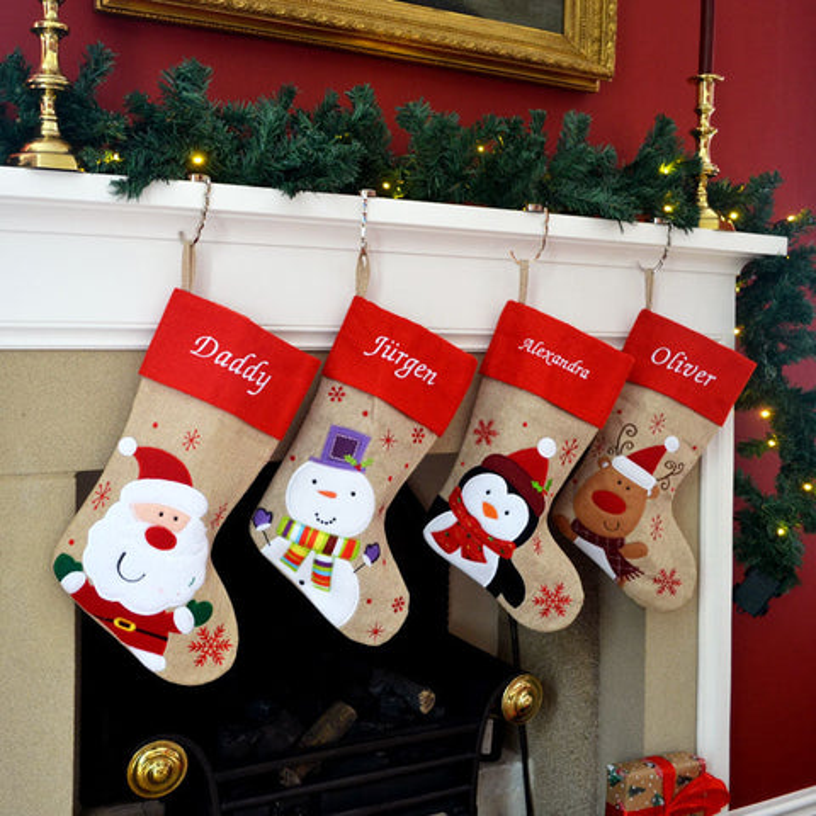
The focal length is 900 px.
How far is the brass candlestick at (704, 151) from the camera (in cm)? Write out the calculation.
Opposite edges: (710, 73), (707, 230)
True size ~ 28.4 cm
Size in the image = sqrt((710 - 707)**2 + (230 - 73)**2) = 157 px
Distance from the camera = focal length * true size / size in the image = 900 * 28.4 / 157 = 162.8 cm
